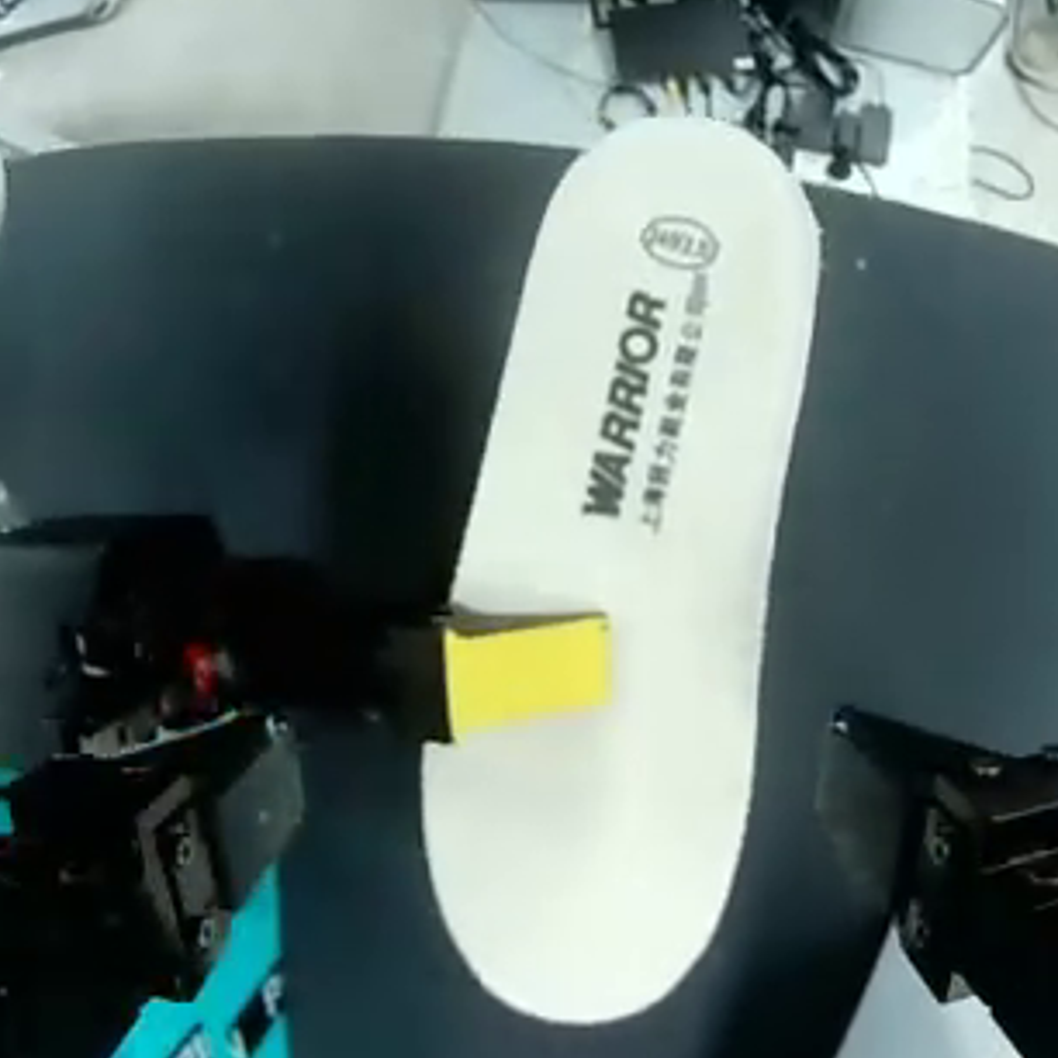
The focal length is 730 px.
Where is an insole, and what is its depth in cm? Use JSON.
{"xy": [620, 551], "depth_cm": 16.4}
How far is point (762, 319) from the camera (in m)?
0.16
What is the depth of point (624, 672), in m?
0.17
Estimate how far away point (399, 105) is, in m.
1.10
